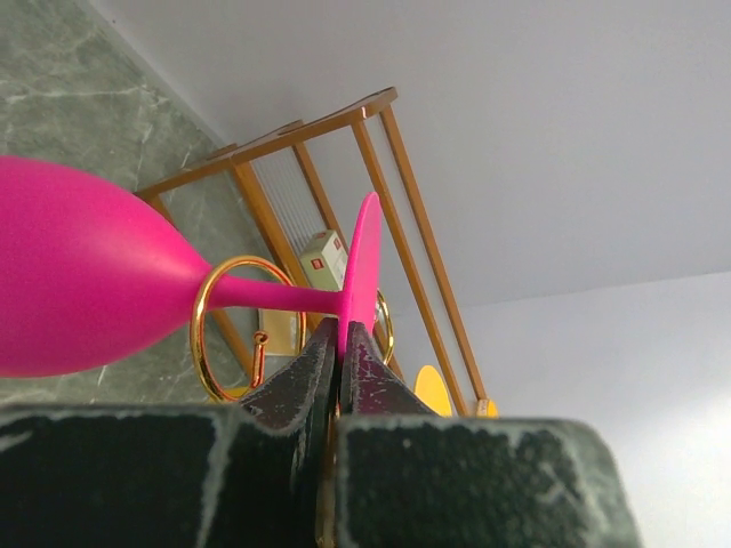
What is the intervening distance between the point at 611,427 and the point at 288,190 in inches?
27.59

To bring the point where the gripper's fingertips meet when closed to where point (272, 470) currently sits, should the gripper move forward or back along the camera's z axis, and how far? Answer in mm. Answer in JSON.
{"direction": "back", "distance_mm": 104}

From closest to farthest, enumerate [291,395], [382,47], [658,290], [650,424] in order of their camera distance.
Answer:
[291,395], [382,47], [650,424], [658,290]

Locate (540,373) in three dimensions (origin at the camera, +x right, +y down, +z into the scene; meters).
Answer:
(0.354, 0.194, 0.893)

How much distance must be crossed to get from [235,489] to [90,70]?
1.941 ft

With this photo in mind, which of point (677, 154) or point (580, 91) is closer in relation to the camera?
point (580, 91)

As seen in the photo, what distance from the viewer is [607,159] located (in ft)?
2.14

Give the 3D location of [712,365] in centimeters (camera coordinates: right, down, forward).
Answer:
(60.7, 15.5, 77.1)

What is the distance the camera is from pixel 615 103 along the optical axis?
578 millimetres

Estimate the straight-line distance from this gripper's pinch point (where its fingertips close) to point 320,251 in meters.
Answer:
0.36

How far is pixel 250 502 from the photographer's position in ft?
0.14

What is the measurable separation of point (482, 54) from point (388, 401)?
55.6 centimetres

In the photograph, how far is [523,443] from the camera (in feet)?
0.11

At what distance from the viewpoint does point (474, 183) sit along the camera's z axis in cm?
71.7

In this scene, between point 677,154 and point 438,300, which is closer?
point 438,300

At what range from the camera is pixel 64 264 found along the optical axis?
13.0cm

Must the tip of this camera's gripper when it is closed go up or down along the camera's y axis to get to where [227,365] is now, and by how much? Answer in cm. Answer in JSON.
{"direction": "down", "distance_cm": 10.1}

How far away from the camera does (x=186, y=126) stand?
24.03 inches

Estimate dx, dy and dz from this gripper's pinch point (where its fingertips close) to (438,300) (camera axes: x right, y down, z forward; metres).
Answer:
(0.088, 0.010, 0.392)

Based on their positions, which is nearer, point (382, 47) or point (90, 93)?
point (90, 93)

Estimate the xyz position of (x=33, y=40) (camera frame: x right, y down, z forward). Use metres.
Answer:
(-0.328, -0.234, 0.439)

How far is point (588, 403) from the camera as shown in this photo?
82.7 cm

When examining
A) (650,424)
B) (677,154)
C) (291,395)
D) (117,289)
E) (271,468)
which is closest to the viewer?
(271,468)

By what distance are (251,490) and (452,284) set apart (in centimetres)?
94.1

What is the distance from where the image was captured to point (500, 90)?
1.888ft

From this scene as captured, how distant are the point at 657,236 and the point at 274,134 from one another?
676 millimetres

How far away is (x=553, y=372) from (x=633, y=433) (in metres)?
0.17
